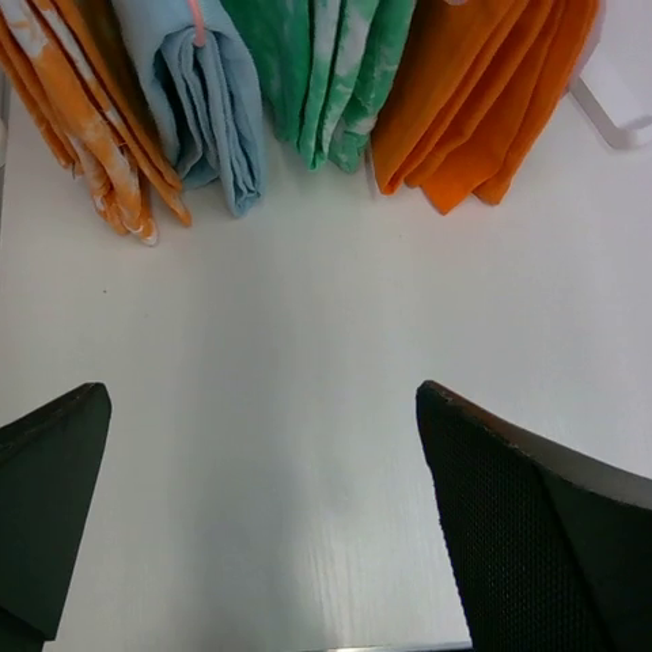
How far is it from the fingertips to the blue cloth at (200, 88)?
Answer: 0.222 m
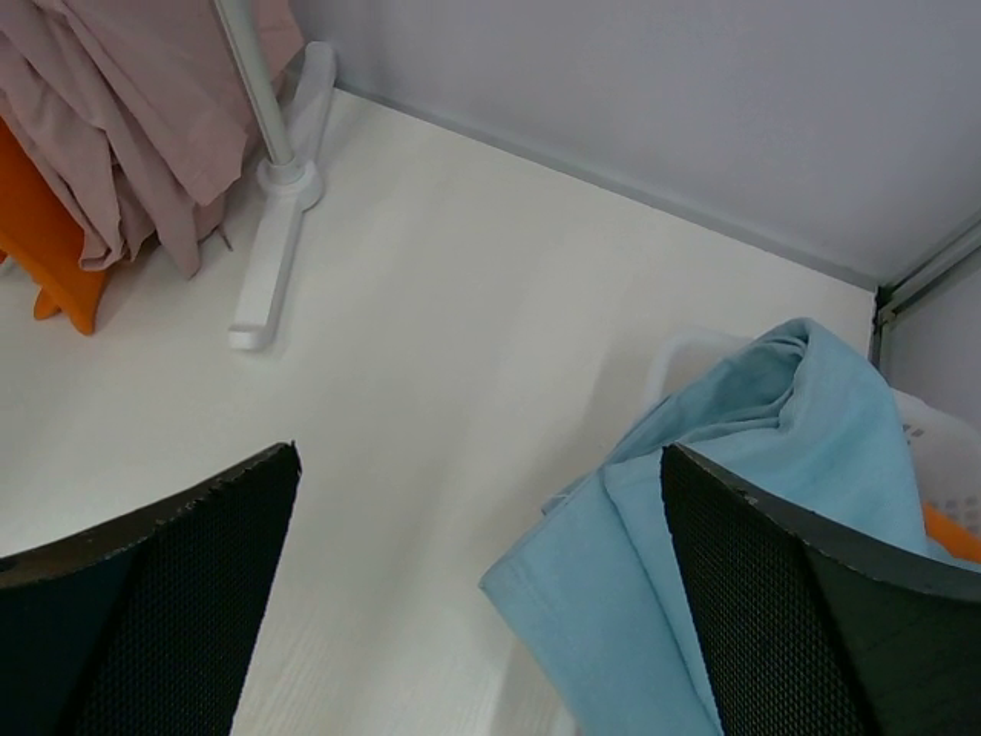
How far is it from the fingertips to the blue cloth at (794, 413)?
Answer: 0.237 m
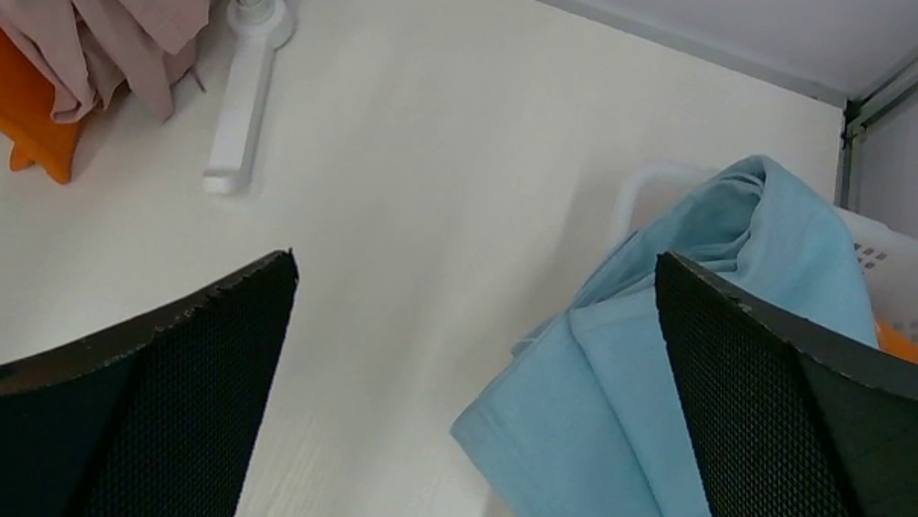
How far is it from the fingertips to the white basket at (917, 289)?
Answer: 0.444 m
